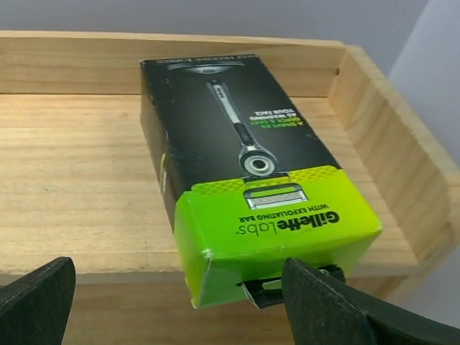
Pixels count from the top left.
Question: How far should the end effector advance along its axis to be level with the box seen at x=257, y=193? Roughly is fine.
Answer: Something like 2 in.

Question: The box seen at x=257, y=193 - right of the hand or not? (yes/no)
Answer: Yes

